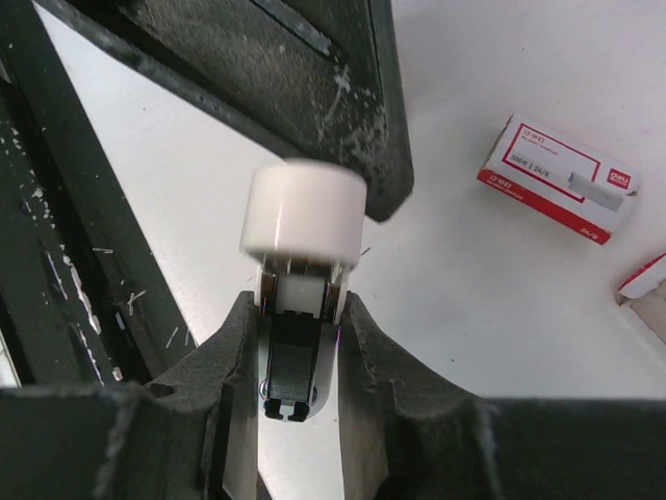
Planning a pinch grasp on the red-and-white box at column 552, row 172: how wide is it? 4.0 centimetres
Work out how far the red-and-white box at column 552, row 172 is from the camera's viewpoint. 21.3 centimetres
